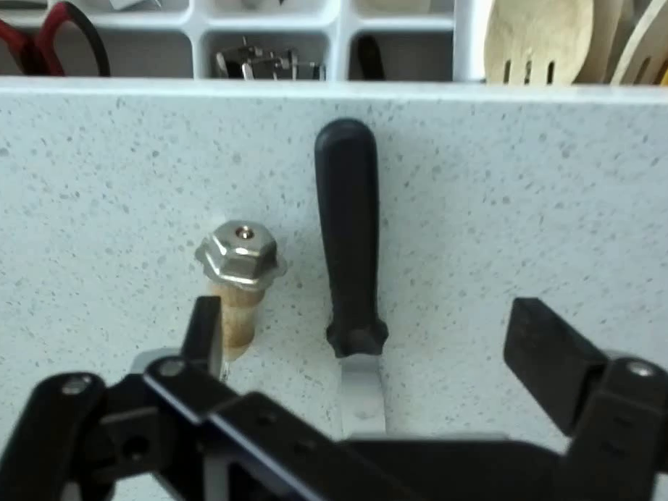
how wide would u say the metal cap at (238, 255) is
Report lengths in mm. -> 35 millimeters
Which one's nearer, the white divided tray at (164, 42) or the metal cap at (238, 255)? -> the metal cap
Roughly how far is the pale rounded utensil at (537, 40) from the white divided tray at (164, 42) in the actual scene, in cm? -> 23.4 centimeters
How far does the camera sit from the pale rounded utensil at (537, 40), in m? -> 0.317 meters
